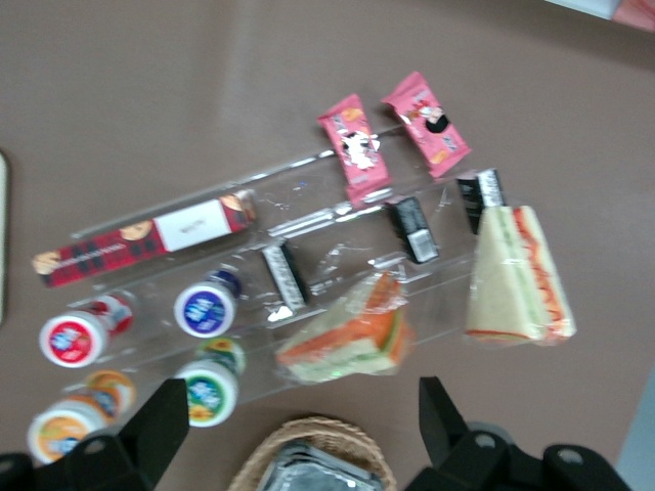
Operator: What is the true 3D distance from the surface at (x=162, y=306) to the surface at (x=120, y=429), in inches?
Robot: 18.6 inches.
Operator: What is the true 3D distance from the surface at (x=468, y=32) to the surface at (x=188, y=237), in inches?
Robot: 18.1 inches.
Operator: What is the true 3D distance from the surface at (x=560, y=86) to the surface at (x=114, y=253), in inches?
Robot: 24.6 inches.
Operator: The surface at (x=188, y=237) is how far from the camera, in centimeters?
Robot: 44.1 centimeters.
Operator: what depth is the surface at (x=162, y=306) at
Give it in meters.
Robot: 0.547 meters.
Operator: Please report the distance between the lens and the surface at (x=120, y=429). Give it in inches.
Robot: 4.3 inches.
